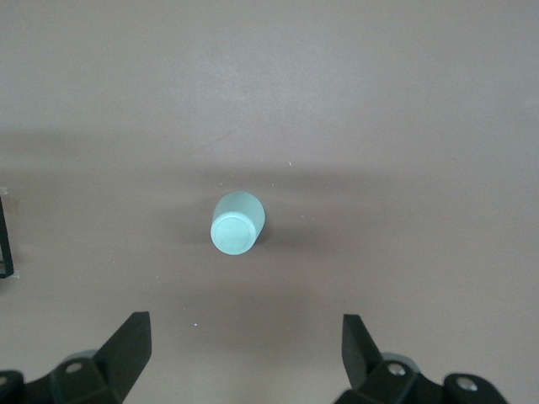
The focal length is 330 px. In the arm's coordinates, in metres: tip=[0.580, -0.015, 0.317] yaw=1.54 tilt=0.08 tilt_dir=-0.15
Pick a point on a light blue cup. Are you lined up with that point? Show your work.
Light blue cup: at (238, 214)
Where the gripper would land: (264, 200)
Error right in the picture ≈ -0.029 m
Error up in the picture ≈ -0.001 m
Picture right, in the arm's axes = (cos(yaw), sin(yaw)) = (cos(1.54), sin(1.54)) = (0.031, 1.000)
Picture up, in the arm's axes = (-sin(yaw), cos(yaw)) = (-1.000, 0.031)
Move = error right × picture right + error up × picture up = -0.029 × (0.031, 1.000) + (-0.001) × (-1.000, 0.031) = (0.000, -0.029) m
Target = tip + move = (0.580, -0.015) + (0.000, -0.029) = (0.580, -0.044) m
Distance to move = √(0.000² + (-0.029)²) = 0.029 m
Lined up (within 0.02 m)? 0.029 ≥ 0.02, so no
